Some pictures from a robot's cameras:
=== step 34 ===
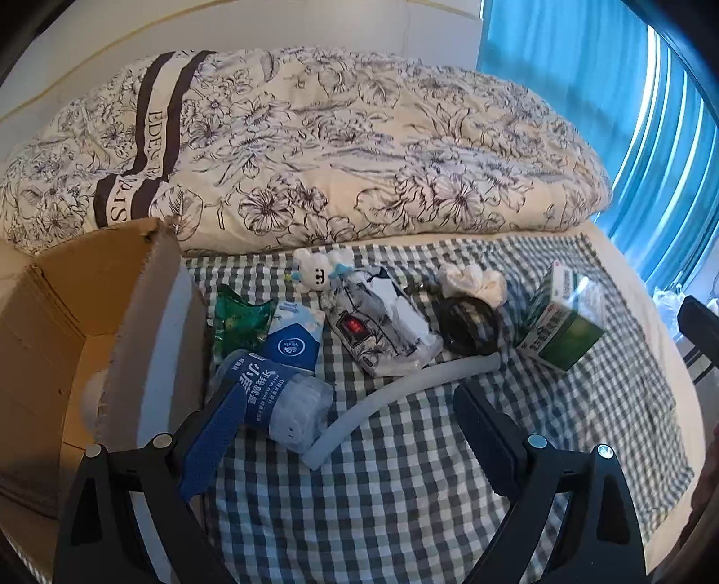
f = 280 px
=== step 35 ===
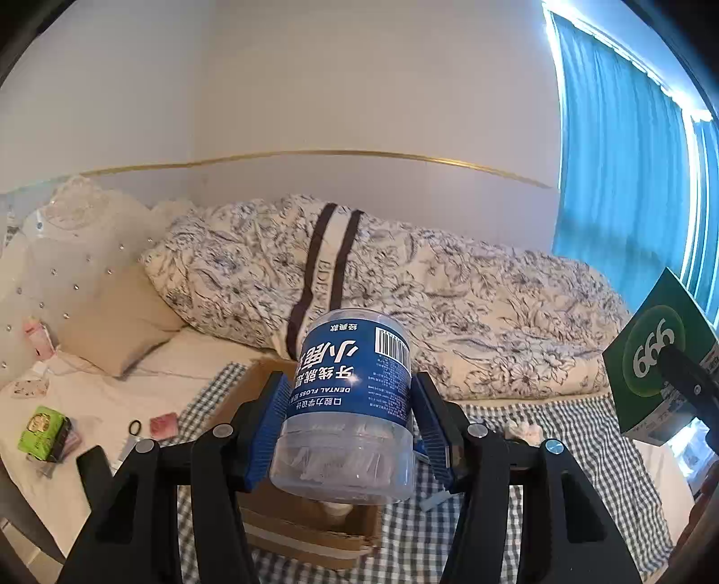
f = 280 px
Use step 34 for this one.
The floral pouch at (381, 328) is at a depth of 25.2 centimeters.
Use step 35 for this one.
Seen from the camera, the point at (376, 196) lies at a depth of 116.8 centimeters.
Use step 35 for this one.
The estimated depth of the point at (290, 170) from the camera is 119.3 centimeters.
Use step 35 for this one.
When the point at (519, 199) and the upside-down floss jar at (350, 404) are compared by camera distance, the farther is the point at (519, 199).
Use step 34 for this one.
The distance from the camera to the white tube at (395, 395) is 23.3 centimeters.
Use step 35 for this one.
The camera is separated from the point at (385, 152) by 109.3 centimeters.
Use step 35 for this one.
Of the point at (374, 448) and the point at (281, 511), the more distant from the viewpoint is the point at (281, 511).
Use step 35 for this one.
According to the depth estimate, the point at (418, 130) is 102.4 centimeters from the camera.
